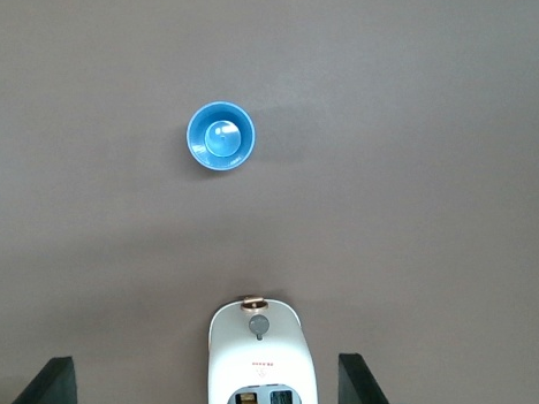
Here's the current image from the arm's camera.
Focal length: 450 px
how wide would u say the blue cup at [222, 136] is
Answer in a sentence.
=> For the blue cup at [222, 136], the width is 86 mm.
